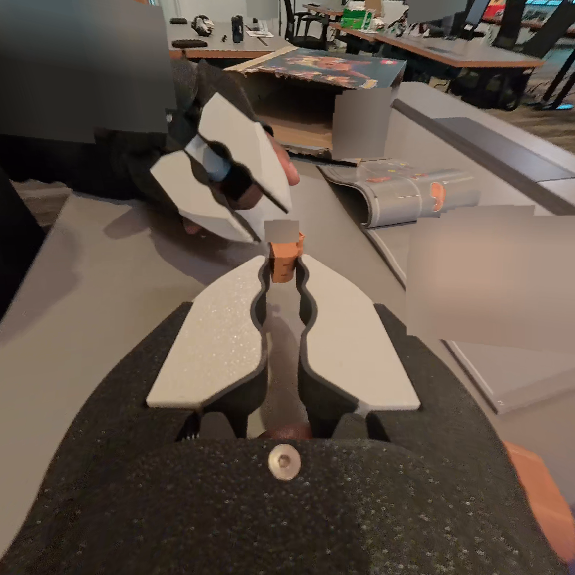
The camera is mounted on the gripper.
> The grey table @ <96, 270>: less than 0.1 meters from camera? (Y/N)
N
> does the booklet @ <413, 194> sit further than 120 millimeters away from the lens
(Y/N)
Y
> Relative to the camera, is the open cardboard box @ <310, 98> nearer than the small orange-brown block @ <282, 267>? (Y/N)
N
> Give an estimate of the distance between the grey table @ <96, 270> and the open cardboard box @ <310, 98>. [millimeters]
approximately 581 millimeters
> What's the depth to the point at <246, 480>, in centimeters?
approximately 4.8 centimeters
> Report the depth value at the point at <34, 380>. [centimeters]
approximately 17.2 centimeters
